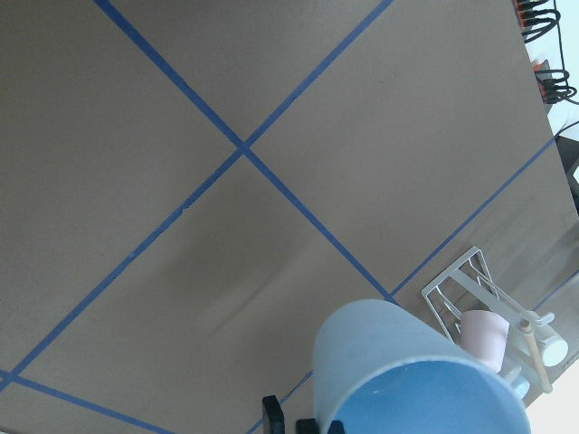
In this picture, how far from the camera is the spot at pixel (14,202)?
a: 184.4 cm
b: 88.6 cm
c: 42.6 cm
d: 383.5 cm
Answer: c
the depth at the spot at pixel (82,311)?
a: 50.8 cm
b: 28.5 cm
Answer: a
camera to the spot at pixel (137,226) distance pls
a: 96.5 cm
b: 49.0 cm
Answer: b
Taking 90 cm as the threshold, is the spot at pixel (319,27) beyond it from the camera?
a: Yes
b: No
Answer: b
